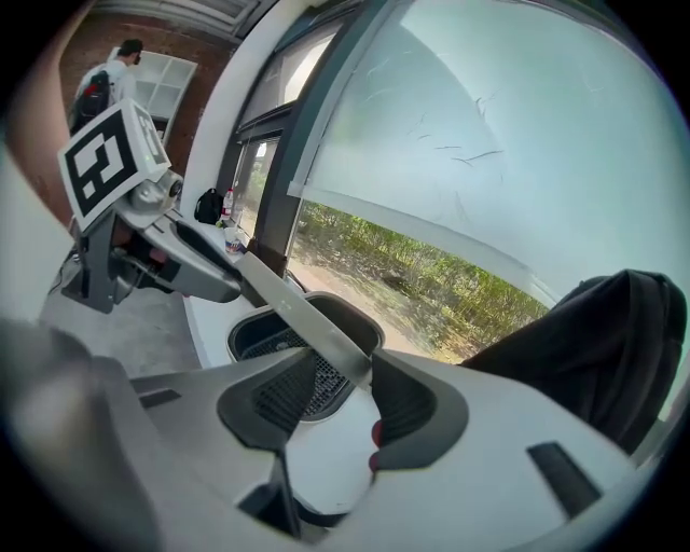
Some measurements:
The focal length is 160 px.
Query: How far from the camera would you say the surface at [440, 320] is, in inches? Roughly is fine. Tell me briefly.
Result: The surface at [440, 320] is at a depth of 16in.
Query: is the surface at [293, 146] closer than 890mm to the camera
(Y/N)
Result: Y.
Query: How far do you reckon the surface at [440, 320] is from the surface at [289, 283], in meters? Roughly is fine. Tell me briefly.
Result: Going straight from the surface at [440, 320] to the surface at [289, 283] covers 0.45m.
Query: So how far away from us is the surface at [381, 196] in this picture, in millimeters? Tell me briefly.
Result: The distance from the camera to the surface at [381, 196] is 386mm.
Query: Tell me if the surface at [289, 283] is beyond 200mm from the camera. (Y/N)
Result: Y.
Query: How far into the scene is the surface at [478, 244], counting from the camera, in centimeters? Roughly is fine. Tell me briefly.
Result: The depth of the surface at [478, 244] is 27cm.
